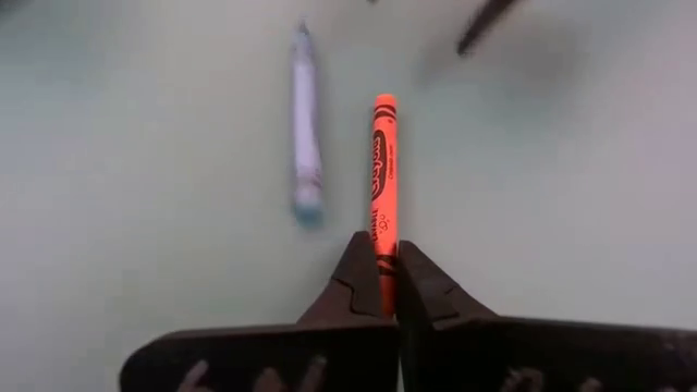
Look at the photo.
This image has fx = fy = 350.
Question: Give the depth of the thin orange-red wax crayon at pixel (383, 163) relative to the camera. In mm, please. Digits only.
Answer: 115

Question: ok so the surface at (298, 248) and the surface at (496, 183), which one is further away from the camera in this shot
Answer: surface at (496, 183)

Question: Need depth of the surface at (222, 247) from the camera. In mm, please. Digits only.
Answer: 101

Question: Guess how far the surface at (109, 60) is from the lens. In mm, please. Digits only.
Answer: 128

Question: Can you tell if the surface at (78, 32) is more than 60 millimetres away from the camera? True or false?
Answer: true

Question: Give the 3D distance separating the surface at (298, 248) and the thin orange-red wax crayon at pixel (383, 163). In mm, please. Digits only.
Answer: 38

